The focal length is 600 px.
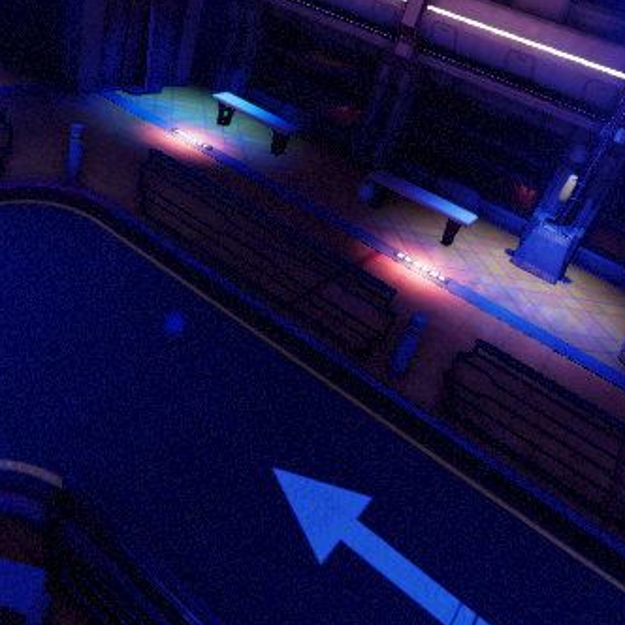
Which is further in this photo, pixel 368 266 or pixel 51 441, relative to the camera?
pixel 368 266

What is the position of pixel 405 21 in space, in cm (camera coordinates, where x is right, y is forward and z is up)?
(210, 1311, 662)

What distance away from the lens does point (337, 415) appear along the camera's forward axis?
26.8 feet

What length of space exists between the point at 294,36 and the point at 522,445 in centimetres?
1268

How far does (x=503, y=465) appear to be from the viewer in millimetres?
8069

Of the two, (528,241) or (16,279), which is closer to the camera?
(16,279)

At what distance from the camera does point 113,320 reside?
830 centimetres

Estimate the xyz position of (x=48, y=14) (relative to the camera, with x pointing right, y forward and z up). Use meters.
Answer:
(-6.55, 13.89, 7.40)

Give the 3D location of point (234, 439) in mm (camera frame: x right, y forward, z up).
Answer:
(-942, 7302, -1462)

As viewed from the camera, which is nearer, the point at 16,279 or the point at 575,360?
the point at 16,279

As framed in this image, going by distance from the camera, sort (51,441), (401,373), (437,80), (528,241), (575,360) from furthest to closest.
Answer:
1. (437,80)
2. (528,241)
3. (575,360)
4. (401,373)
5. (51,441)

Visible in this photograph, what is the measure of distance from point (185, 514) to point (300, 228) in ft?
22.0

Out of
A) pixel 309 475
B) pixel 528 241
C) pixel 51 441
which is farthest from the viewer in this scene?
pixel 528 241

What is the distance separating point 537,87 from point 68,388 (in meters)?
11.1

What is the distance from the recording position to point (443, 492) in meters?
7.66

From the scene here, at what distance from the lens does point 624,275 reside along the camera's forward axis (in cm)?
1387

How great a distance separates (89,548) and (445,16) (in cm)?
1226

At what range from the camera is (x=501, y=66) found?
1275 cm

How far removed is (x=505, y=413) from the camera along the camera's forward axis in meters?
8.97

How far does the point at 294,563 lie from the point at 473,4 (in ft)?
38.0

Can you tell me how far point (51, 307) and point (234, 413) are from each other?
2950mm

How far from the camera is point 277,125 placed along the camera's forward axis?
562 inches

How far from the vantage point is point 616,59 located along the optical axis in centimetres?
1150
